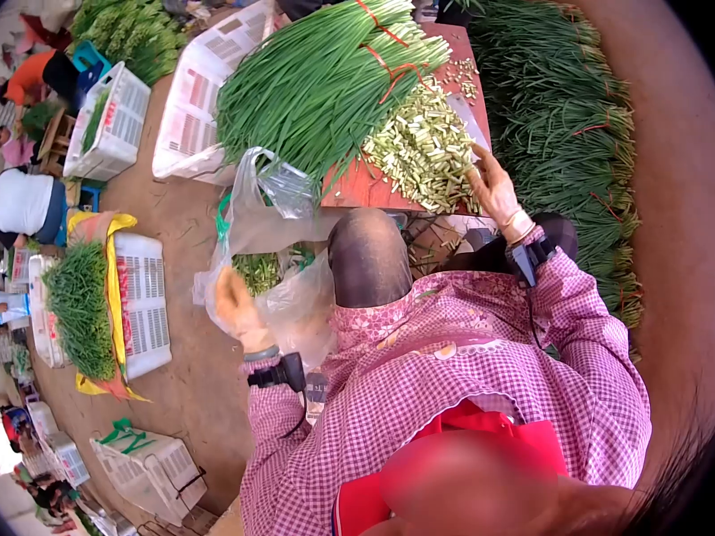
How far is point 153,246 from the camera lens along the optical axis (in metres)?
0.991

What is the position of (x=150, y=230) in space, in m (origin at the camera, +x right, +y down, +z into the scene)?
(-1.000, -0.180, 1.048)

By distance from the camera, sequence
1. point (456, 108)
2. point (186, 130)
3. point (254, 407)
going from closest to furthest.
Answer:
point (254, 407)
point (456, 108)
point (186, 130)

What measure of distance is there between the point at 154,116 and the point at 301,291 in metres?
1.522

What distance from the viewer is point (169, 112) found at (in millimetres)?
709

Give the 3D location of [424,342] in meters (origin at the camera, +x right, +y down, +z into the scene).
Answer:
(0.097, 0.106, 0.377)

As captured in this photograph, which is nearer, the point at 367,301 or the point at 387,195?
the point at 367,301

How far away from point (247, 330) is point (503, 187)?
48.3 centimetres

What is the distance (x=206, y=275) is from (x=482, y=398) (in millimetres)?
583

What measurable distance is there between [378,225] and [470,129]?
0.355 m

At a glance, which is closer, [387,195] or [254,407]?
[254,407]

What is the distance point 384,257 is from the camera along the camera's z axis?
418 millimetres

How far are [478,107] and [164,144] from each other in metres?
0.983

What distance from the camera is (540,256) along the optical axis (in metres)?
0.358

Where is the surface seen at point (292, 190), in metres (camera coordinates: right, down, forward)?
(-0.141, -0.170, 0.576)

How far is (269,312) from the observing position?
60.8cm

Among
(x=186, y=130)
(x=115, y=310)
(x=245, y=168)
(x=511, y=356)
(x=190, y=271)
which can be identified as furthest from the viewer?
(x=190, y=271)

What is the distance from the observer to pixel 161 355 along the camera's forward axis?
95.5cm

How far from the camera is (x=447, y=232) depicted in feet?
2.729

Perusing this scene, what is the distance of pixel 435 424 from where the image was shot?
0.199m

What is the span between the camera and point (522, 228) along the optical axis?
37.4 centimetres

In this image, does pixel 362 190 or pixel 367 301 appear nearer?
pixel 367 301

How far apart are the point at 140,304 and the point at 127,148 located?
0.815 metres
